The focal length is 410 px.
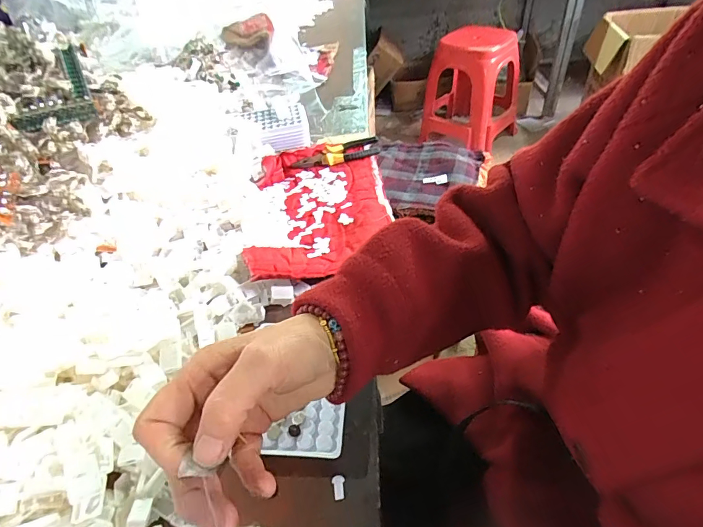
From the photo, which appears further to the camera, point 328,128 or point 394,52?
point 394,52

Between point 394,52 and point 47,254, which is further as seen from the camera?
point 394,52

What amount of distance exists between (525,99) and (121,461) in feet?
8.054

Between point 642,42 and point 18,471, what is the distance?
2.125 m

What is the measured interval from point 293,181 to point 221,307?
0.899 feet

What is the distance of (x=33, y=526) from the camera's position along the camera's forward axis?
27.5 cm

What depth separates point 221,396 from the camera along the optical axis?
19.8 centimetres

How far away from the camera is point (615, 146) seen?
23.0cm

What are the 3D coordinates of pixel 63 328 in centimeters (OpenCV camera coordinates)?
(-27.5, 6.2, 39.3)

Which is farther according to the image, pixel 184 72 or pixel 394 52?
pixel 394 52

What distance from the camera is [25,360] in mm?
353

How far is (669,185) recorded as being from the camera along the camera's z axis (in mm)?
195

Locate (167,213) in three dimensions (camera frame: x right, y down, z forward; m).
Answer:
(-0.243, -0.066, 0.545)

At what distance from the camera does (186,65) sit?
0.806 m

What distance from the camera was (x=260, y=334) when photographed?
8.97 inches

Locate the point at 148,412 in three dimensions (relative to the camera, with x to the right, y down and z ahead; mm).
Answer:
(-105, 77, 212)

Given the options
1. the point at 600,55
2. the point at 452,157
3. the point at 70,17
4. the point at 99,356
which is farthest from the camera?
the point at 600,55

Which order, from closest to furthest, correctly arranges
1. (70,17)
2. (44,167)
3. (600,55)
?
(44,167) < (70,17) < (600,55)

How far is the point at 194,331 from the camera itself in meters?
0.427

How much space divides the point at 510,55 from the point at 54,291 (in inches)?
76.23

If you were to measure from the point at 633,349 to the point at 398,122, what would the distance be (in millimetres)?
2296

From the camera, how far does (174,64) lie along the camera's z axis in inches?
31.68

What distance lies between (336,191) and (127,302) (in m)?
0.313
